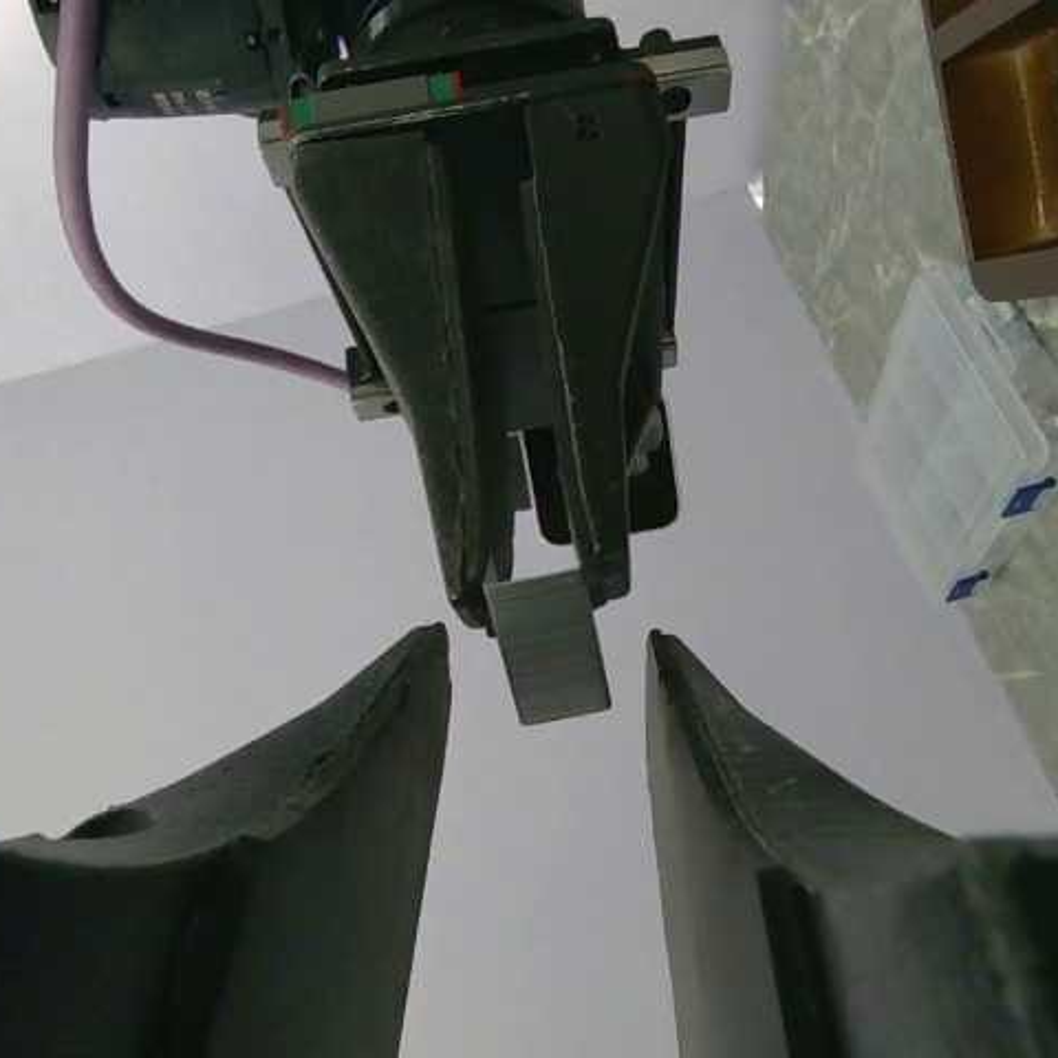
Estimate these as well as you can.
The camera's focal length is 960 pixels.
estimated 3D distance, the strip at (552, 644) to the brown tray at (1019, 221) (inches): 17.6
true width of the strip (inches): 0.5
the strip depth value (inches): 4.8
